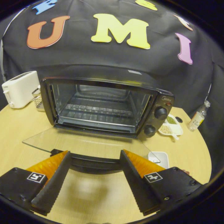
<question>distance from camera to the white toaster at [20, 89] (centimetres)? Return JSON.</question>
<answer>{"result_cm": 30.8}</answer>
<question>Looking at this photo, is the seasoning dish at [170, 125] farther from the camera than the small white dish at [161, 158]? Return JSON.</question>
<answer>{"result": true}</answer>
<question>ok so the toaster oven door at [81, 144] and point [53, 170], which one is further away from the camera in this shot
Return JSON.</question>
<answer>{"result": "toaster oven door at [81, 144]"}</answer>
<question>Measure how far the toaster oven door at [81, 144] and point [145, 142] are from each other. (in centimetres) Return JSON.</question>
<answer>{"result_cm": 21.5}</answer>
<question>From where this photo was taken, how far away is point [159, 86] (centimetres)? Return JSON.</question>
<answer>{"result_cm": 24.7}</answer>
